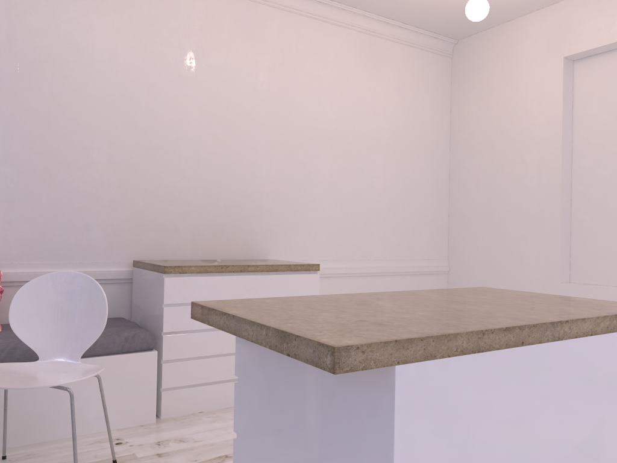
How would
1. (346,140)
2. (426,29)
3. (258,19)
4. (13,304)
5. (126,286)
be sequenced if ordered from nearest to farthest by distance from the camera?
(13,304) < (126,286) < (258,19) < (346,140) < (426,29)

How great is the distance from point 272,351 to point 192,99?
2837mm

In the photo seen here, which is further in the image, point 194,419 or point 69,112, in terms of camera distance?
point 69,112

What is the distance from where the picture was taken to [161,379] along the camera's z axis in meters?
2.96

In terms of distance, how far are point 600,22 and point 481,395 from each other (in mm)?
3918

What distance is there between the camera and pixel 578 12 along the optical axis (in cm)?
412

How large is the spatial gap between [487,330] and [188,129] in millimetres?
3072

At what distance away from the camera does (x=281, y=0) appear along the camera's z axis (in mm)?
4141

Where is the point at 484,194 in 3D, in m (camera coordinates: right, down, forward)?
(1.59, -0.33, 4.83)

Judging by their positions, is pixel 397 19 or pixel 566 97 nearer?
pixel 566 97

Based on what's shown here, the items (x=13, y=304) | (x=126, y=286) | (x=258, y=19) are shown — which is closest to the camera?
(x=13, y=304)

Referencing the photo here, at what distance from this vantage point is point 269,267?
331cm

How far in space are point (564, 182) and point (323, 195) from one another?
191 centimetres

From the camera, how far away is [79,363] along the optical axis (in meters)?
2.35

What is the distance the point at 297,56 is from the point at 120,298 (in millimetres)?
2271

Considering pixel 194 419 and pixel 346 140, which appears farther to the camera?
pixel 346 140

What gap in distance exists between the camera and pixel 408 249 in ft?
16.0

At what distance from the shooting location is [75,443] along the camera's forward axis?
197 centimetres

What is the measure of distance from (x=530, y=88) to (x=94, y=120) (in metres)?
3.42

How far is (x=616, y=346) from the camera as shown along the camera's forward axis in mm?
1336

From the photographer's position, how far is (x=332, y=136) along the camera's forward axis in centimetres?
442

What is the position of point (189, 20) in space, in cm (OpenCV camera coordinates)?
(-83, -148, 375)

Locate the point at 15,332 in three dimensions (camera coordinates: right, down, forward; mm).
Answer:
(-1281, 442, 2339)
